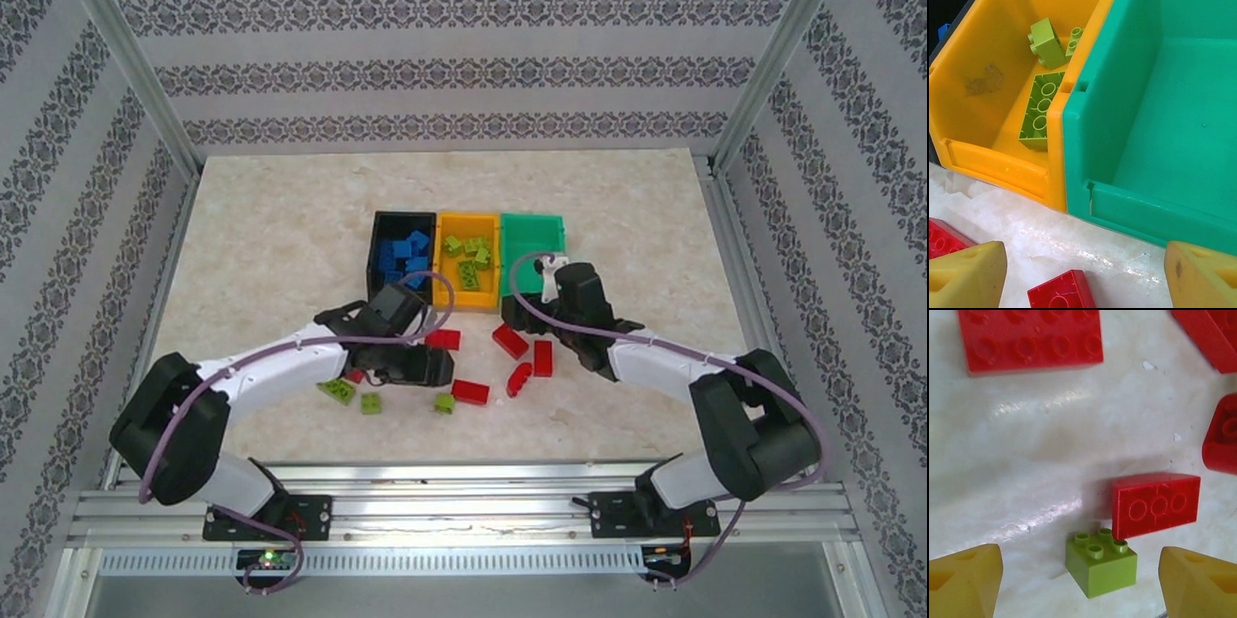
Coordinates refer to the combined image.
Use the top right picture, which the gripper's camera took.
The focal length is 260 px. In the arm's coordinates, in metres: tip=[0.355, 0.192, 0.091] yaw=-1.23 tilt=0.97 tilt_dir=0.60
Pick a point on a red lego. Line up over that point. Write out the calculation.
Red lego: pixel (1065, 295)
Going straight down, the gripper lands at: (1129, 267)
Error right in the image ~ -0.035 m
Error up in the image ~ -0.015 m
Image right, in the arm's axes = (cos(yaw), sin(yaw)) = (cos(-1.23), sin(-1.23)) = (0.334, -0.942)
Image up, in the arm's axes = (-sin(yaw), cos(yaw)) = (0.942, 0.334)
Move = error right * image right + error up * image up = -0.035 * (0.334, -0.942) + (-0.015) * (0.942, 0.334) = (-0.026, 0.028) m
Target = tip + move = (0.355, 0.192) + (-0.026, 0.028) = (0.329, 0.220) m
Distance to move = sqrt((-0.026)**2 + 0.028**2) = 0.038 m
Lined up before the move (within 0.02 m)? 0.038 >= 0.02, so no
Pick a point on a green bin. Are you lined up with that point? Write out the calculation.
Green bin: pixel (1200, 123)
Going straight down, the gripper lands at: (1129, 267)
Error right in the image ~ 0.059 m
Error up in the image ~ 0.092 m
Image right, in the arm's axes = (cos(yaw), sin(yaw)) = (cos(-1.23), sin(-1.23)) = (0.334, -0.942)
Image up, in the arm's axes = (-sin(yaw), cos(yaw)) = (0.942, 0.334)
Move = error right * image right + error up * image up = 0.059 * (0.334, -0.942) + 0.092 * (0.942, 0.334) = (0.106, -0.025) m
Target = tip + move = (0.355, 0.192) + (0.106, -0.025) = (0.461, 0.167) m
Distance to move = sqrt(0.106**2 + (-0.025)**2) = 0.109 m
Lined up (within 0.02 m)? 0.109 >= 0.02, so no
